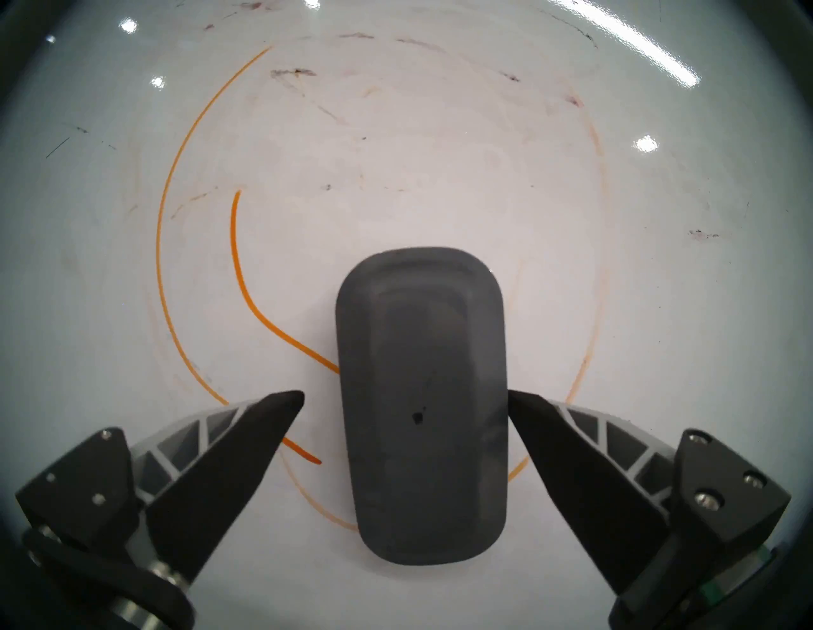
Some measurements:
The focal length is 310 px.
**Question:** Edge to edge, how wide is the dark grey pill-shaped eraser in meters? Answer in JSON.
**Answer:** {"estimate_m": 0.06}

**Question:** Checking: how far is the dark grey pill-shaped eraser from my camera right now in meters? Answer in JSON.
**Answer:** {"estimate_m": 0.11}

